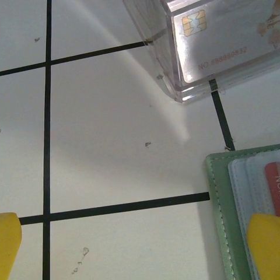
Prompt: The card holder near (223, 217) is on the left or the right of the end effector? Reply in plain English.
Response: To bring the tool in line with the card holder near (223, 217), nudge it right.

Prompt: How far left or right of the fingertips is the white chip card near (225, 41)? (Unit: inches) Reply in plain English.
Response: To line the gripper up with the white chip card near (225, 41), it needs to move 1.8 in to the right.

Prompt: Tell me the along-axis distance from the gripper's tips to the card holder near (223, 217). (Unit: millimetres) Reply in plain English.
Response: The remaining forward travel before the fingers are even with the card holder near (223, 217) is 10 mm.

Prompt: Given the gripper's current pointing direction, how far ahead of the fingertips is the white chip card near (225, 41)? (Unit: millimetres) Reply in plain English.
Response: Ignoring sideways offset, the white chip card near (225, 41) is ahead of the fingertips along the approach axis by 56 mm.

